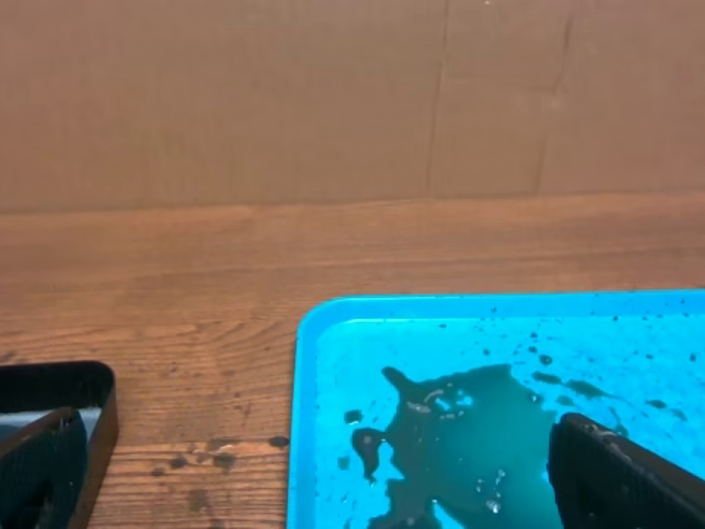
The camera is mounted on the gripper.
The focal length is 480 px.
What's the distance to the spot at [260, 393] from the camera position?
Close to 32.7 centimetres.

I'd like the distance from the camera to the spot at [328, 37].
Approximately 52.3 centimetres.

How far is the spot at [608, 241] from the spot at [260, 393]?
Looks like 41.2 centimetres.

